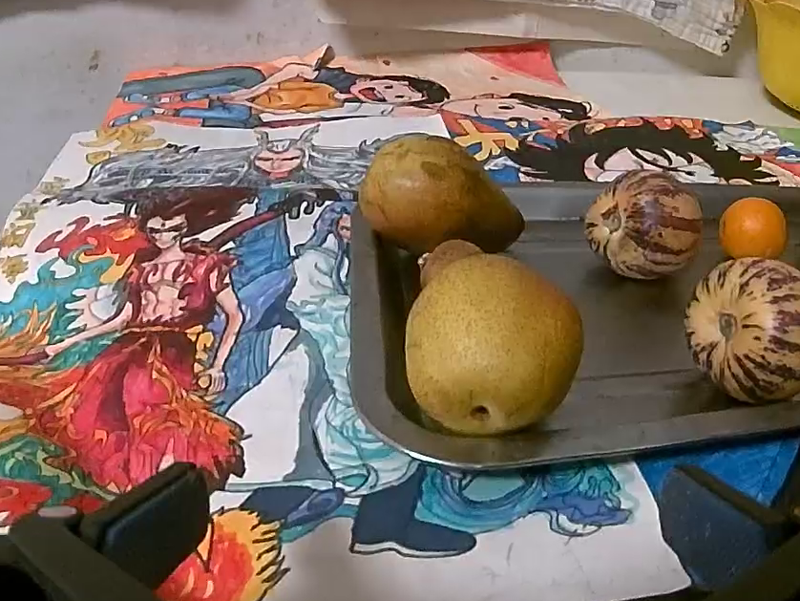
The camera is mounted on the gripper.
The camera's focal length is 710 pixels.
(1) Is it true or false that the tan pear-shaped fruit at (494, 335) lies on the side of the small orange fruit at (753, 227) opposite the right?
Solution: true
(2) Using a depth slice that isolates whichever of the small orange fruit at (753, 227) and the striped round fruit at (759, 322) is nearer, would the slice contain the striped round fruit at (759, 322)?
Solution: yes
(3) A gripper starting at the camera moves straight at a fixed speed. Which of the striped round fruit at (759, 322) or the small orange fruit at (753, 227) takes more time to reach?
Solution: the small orange fruit
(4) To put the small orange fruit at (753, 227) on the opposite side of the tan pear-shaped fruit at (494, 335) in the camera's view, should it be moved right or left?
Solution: left
